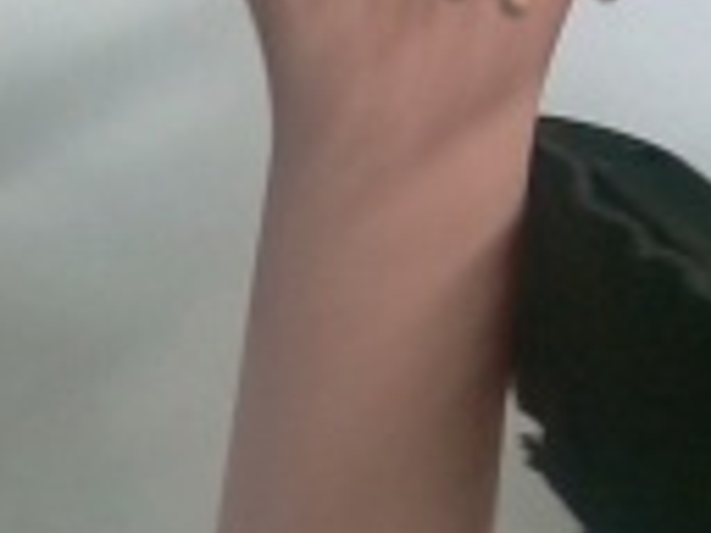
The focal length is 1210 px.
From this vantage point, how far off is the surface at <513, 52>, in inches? 3.8 in
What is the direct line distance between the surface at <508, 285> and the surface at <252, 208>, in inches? 7.3 in
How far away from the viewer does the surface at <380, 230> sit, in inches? 3.8 in
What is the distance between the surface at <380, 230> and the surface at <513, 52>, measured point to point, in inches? 0.7 in
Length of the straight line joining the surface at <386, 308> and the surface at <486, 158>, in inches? 0.6 in
